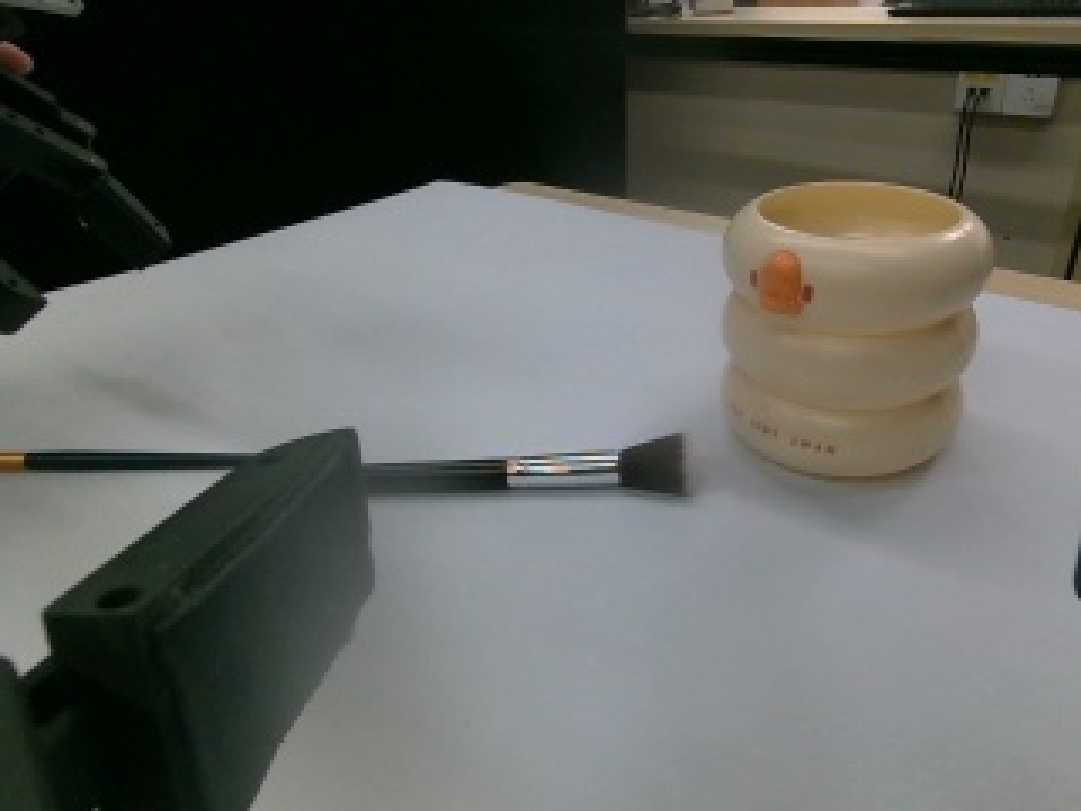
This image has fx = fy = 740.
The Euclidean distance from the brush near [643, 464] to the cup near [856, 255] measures 113mm.
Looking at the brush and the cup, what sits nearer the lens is the cup.
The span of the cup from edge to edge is 94mm.
